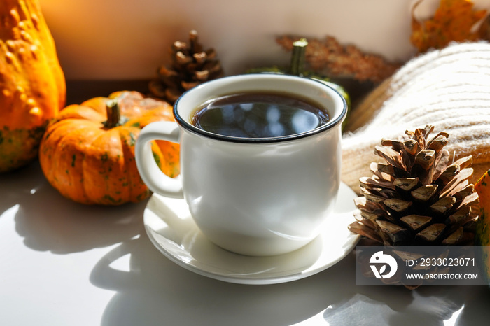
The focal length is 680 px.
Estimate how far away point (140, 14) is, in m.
0.580
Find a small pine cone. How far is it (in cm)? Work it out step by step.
Position in the image: (185, 69)
Edges: (152, 95), (212, 48)
Size in the image = √((212 − 152)² + (95 − 48)²) = 76 px
Actual size ≈ 6.6 cm
Distance = focal length × actual size ÷ size in the image = 680 × 6.6 ÷ 76 = 59.1 cm
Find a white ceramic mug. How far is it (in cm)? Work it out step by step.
Position in the image: (251, 170)
Edges: (136, 155), (339, 180)
Size in the image = √((339 − 136)² + (180 − 155)²) = 205 px
Actual size ≈ 12.2 cm
Distance = focal length × actual size ÷ size in the image = 680 × 12.2 ÷ 205 = 40.5 cm
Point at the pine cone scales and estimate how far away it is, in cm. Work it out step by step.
Position in the image: (416, 194)
Edges: (349, 227), (471, 168)
Size in the image = √((471 − 349)² + (227 − 168)²) = 136 px
Actual size ≈ 8.2 cm
Distance = focal length × actual size ÷ size in the image = 680 × 8.2 ÷ 136 = 41.0 cm
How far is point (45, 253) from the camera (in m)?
0.455
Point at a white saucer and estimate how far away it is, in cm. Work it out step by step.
Position in the image: (242, 267)
Edges: (150, 238), (351, 248)
Size in the image = √((351 − 150)² + (248 − 238)²) = 201 px
Actual size ≈ 12.8 cm
Distance = focal length × actual size ÷ size in the image = 680 × 12.8 ÷ 201 = 43.3 cm
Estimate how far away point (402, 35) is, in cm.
59.5
